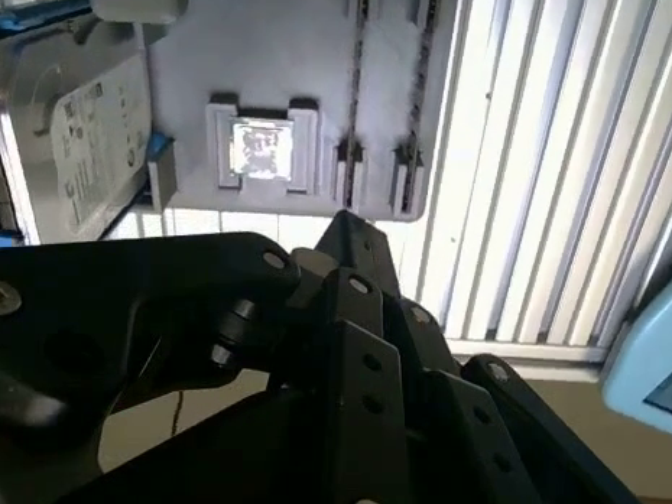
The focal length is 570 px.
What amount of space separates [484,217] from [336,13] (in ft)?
0.532

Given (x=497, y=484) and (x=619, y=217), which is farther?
(x=619, y=217)

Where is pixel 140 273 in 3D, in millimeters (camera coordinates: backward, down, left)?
(-89, 3, 31)

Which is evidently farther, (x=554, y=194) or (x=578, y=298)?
(x=578, y=298)

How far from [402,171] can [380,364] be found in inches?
10.02

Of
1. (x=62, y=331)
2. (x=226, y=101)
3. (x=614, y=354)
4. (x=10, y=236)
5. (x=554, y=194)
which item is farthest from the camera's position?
(x=614, y=354)

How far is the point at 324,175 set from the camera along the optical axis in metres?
0.355

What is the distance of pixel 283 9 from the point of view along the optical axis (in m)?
0.312

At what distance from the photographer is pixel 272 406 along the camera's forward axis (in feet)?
0.276

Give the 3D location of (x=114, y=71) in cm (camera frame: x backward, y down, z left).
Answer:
(-28.1, -8.9, 10.9)

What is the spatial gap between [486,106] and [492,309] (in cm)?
15.4

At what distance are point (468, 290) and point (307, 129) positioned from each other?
16.8 centimetres

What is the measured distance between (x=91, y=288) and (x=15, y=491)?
2.9 centimetres

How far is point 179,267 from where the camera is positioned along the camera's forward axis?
0.095 metres

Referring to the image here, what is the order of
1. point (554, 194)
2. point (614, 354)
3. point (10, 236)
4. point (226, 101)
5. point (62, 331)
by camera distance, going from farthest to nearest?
1. point (614, 354)
2. point (554, 194)
3. point (226, 101)
4. point (10, 236)
5. point (62, 331)

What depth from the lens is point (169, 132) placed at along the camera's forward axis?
0.346 meters

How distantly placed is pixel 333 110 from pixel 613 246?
8.46 inches

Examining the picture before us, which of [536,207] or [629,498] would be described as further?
[536,207]

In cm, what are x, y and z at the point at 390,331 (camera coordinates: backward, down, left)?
(-11.9, 1.7, -1.1)

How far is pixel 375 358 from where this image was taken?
0.093 metres

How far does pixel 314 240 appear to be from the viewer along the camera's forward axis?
1.286 feet

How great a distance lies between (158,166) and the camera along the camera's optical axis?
32.2 centimetres

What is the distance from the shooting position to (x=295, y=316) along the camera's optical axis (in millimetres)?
109
